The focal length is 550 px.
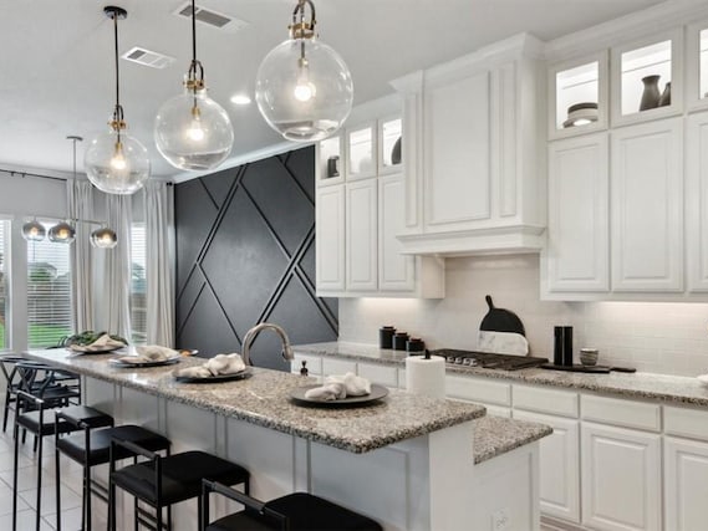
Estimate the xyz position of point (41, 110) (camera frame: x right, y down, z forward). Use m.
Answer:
(-2.68, -1.34, 4.78)

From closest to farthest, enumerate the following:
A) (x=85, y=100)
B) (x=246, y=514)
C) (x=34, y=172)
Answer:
(x=246, y=514) < (x=85, y=100) < (x=34, y=172)

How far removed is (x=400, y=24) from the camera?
127 inches

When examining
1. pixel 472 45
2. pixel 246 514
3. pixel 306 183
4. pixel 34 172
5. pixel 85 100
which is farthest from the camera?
pixel 34 172

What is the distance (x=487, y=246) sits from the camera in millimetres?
3673

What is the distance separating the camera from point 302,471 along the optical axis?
2.02 metres

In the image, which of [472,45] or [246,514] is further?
[472,45]

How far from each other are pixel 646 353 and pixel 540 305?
74 centimetres

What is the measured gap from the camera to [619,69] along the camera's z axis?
3.26 m

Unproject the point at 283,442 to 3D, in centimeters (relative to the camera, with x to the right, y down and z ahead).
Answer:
(-27, 67, 209)

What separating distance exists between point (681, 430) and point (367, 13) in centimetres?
271

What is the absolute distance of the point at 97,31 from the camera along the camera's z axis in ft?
10.7

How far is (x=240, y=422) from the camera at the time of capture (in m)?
2.31

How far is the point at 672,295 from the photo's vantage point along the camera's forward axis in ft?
9.87

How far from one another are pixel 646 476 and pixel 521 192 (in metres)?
1.71

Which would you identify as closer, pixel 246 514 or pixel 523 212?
pixel 246 514

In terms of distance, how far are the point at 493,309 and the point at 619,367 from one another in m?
0.97

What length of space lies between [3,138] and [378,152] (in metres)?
3.97

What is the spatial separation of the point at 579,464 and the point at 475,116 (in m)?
2.23

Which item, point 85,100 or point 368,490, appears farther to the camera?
point 85,100

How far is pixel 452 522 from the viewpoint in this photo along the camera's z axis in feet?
5.38

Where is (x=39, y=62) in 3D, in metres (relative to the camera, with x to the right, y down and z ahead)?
(-2.11, -1.36, 3.73)

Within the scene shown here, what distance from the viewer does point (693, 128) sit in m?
2.94
